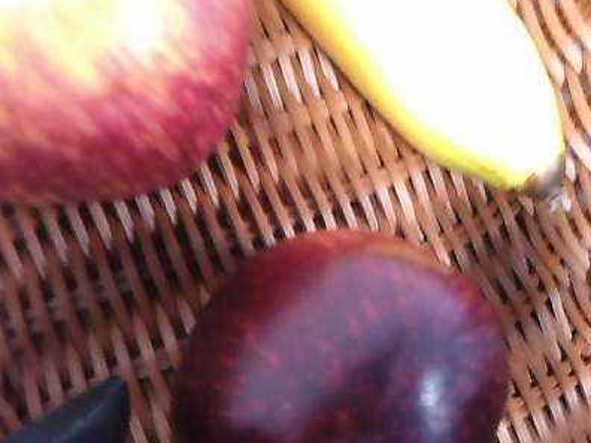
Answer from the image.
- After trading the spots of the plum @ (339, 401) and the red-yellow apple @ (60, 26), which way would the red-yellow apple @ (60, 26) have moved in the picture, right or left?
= right
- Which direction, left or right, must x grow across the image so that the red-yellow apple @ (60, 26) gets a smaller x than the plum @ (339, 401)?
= right
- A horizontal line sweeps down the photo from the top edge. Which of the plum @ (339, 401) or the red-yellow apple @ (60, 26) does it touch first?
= the red-yellow apple
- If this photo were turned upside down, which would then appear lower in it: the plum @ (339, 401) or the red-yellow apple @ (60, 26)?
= the red-yellow apple
